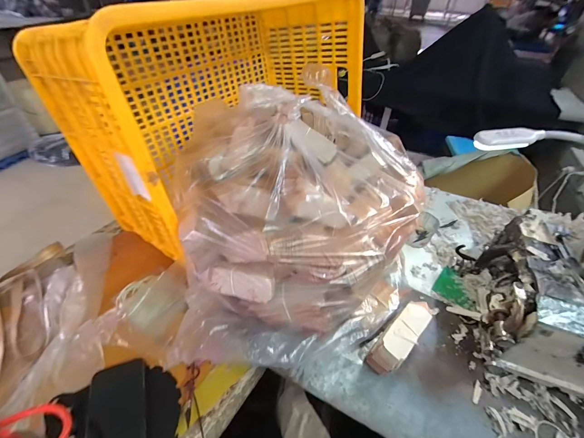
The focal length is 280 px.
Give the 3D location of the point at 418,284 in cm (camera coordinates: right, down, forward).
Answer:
(24.5, 12.6, 54.1)

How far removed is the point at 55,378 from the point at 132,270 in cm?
21.4

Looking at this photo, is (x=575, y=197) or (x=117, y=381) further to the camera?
(x=575, y=197)

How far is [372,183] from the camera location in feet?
1.514

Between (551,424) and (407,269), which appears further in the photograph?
(407,269)

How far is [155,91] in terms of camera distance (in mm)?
623

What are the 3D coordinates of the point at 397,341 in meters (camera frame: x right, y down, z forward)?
(0.152, 0.176, 0.402)

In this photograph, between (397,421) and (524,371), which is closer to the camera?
(397,421)

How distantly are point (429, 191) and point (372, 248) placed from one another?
42.4cm

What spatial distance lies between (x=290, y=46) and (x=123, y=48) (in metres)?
0.422

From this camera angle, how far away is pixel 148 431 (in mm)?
397

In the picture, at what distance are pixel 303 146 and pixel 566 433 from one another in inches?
21.50

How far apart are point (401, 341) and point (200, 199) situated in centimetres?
36.0

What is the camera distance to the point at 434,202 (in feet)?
2.293

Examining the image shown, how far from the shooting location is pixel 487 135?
0.338 meters

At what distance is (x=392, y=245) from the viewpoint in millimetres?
415

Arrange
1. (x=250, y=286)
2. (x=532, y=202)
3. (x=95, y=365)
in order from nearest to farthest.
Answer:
(x=250, y=286), (x=95, y=365), (x=532, y=202)

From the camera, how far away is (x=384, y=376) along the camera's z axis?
1.387 feet

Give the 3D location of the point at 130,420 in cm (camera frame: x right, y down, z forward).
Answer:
(-23.6, 29.4, 40.7)

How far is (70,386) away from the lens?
1.431ft

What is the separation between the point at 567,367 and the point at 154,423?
59.4cm

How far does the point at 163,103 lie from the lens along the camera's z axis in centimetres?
64.3

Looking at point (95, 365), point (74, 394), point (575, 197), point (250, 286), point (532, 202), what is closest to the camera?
point (250, 286)
